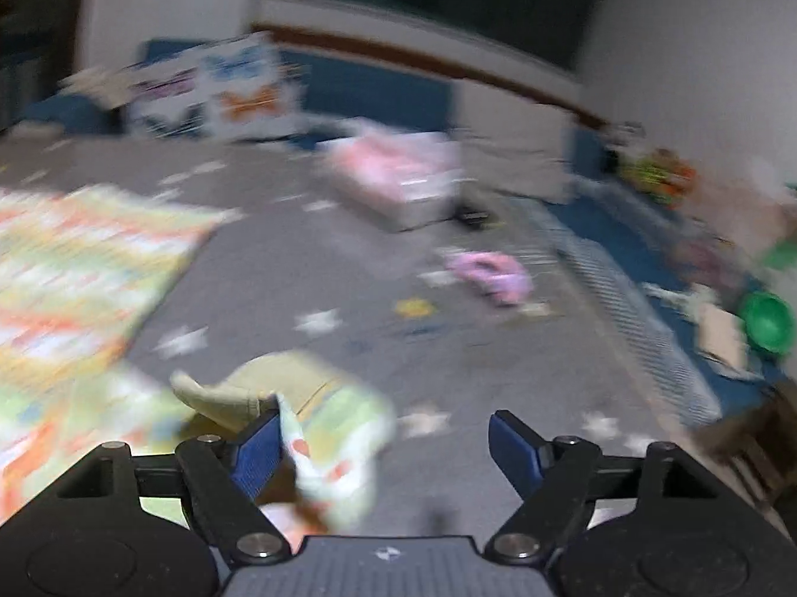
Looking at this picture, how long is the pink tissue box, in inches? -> About 5.8 inches
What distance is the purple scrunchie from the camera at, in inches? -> About 15.4 inches
